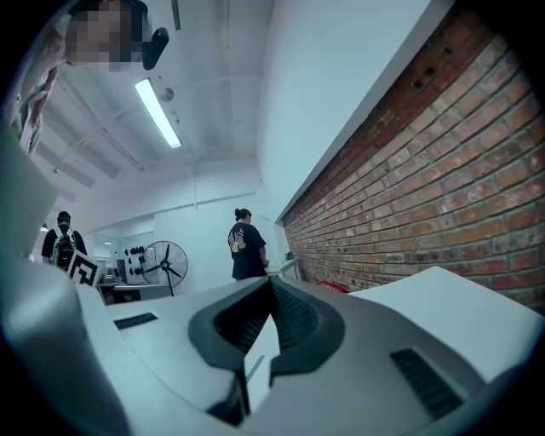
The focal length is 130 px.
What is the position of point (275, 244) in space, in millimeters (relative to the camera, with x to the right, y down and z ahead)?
(61, 557, 2363)

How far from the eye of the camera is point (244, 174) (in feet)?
8.927

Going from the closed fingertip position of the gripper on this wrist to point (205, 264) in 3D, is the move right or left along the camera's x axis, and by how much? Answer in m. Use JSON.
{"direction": "left", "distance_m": 1.207}

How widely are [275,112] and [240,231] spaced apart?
54.01 inches

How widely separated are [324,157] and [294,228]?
4.118ft

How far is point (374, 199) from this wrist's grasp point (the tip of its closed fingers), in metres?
0.694

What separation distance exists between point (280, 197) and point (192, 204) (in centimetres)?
188.0

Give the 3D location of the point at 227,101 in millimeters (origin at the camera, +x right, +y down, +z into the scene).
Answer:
(-702, -1798, 1575)

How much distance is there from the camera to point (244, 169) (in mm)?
2764

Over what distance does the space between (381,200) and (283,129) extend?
106.4 centimetres

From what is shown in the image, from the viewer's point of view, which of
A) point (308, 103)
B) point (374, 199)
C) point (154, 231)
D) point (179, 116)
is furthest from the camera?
point (154, 231)

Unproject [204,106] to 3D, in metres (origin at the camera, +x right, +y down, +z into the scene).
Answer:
(-1.071, -1.738, 1.529)

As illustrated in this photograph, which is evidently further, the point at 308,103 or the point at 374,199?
the point at 308,103

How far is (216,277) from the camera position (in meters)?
2.066

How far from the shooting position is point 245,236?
1.383m

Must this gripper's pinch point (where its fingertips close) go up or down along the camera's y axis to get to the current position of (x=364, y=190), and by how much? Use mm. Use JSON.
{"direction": "up", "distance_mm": 187}

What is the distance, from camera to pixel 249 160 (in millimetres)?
2847

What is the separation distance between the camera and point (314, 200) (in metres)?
1.133

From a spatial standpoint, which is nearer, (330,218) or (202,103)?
(330,218)

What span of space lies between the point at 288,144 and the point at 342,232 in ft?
2.916

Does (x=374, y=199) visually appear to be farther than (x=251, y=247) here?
No

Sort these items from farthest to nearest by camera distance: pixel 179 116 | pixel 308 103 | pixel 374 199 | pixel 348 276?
pixel 179 116
pixel 348 276
pixel 308 103
pixel 374 199

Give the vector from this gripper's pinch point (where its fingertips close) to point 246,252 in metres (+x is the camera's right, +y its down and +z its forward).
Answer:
(-0.275, 0.357, 1.255)

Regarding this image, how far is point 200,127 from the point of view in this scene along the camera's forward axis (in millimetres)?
1892

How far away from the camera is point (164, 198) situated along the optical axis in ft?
7.496

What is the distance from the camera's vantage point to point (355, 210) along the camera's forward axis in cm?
68.4

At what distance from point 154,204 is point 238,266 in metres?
2.470
